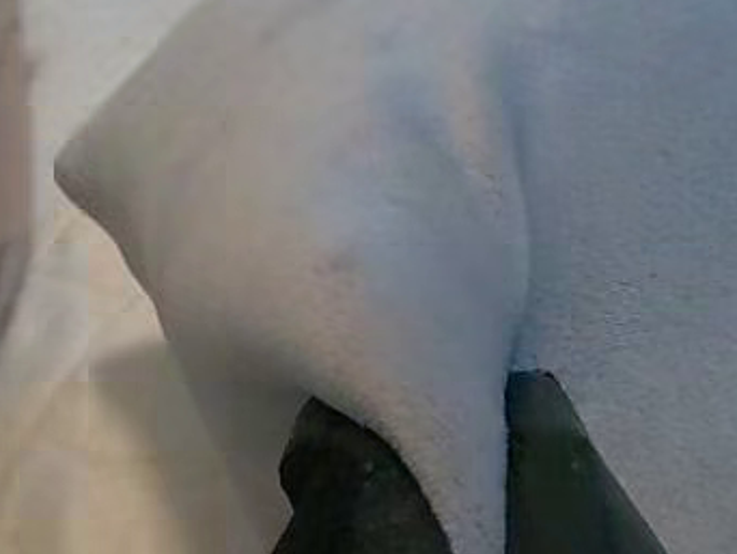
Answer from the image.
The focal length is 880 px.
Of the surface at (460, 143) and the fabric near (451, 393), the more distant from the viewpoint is the surface at (460, 143).
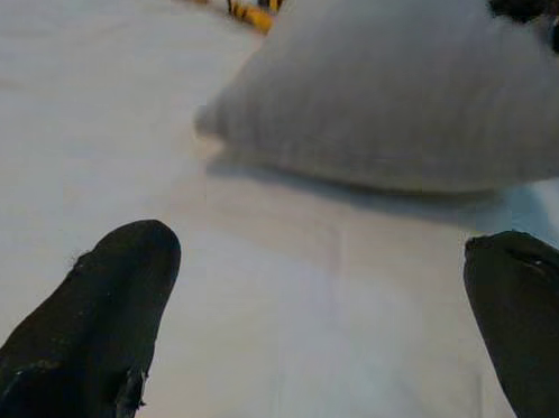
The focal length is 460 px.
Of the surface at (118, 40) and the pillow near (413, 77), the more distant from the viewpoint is the surface at (118, 40).
